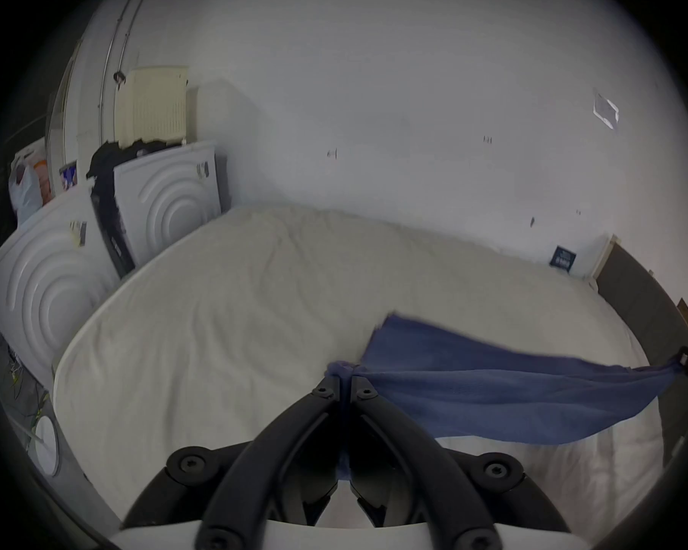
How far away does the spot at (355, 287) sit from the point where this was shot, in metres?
0.500m

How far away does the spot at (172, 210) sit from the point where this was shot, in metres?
0.719m

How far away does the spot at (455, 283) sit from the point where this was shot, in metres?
0.554m

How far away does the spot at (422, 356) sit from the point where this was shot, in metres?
0.344m

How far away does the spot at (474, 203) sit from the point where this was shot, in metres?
0.811m

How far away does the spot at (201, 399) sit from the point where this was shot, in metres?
0.248m

